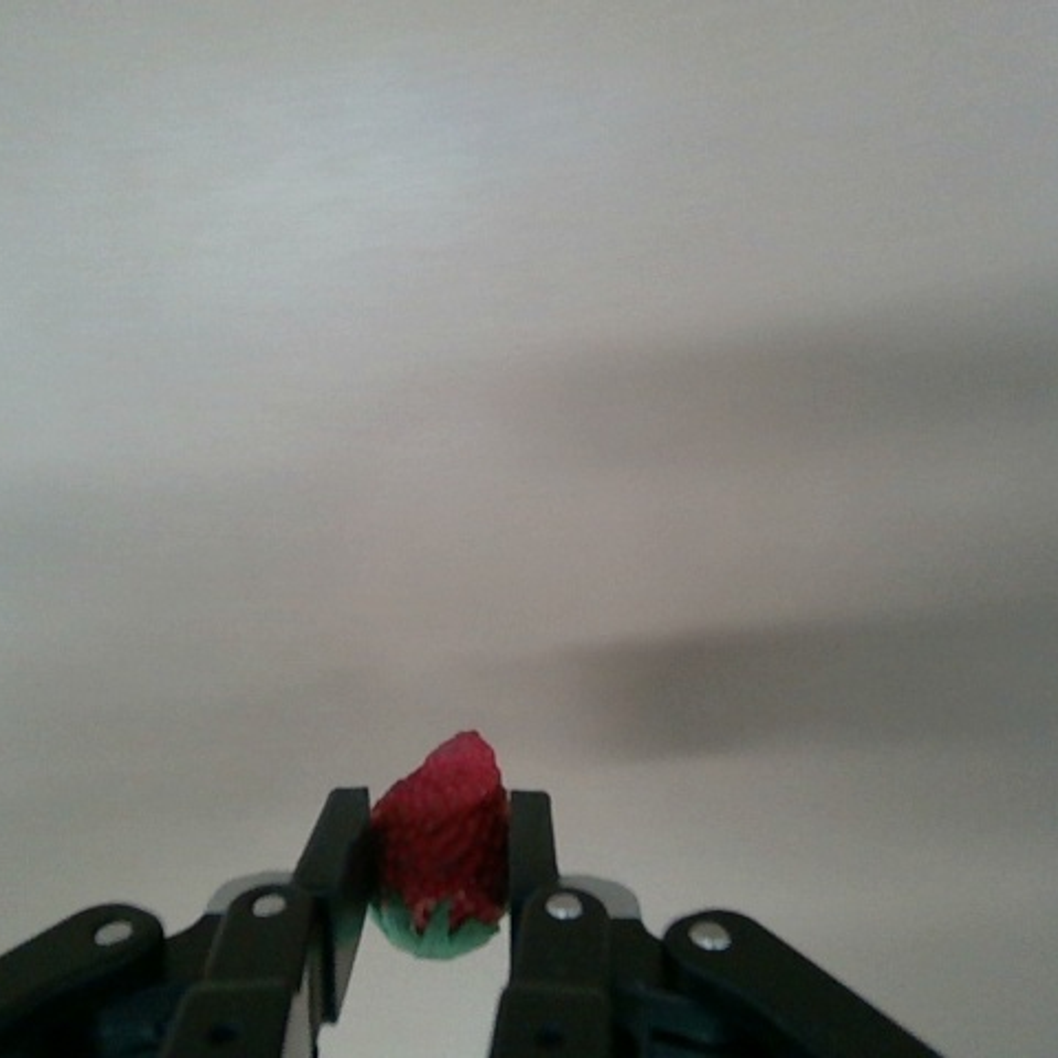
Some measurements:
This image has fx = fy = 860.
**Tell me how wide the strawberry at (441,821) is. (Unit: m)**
Somewhere near 0.021 m.

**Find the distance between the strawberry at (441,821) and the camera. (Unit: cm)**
Looks like 13.9 cm.

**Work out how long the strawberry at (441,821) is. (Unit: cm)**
Estimated 3.5 cm.

